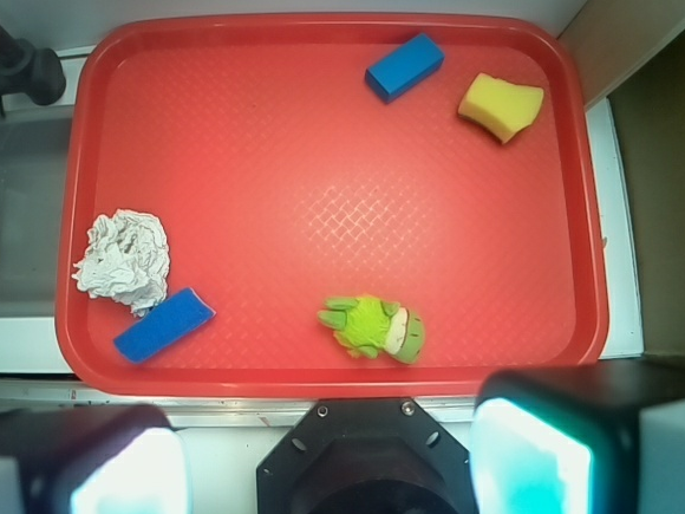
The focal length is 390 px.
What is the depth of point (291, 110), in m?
0.320
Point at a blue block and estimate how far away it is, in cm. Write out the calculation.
Location: (406, 66)
Opposite edges: (372, 89), (437, 45)
Span in the image = √((437 - 372)² + (89 - 45)²) = 78 px
Physical span ≈ 6.7 cm
Distance from the camera = focal length × physical span / span in the image = 390 × 6.7 / 78 = 33.5 cm
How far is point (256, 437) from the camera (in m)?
0.299
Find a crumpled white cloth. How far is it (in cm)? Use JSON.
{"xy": [123, 258], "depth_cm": 28.2}
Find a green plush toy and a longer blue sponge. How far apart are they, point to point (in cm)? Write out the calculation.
Green plush toy: at (374, 326), depth ≈ 27.9 cm
Longer blue sponge: at (164, 326), depth ≈ 28.5 cm
Gap across the image ≈ 15.4 cm
Depth gap = 28.5 - 27.9 = 0.6 cm
Total distance = √(gap across the image² + depth gap²) = √(15.4² + 0.6²) = 15.4 cm
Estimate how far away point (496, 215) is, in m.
0.315
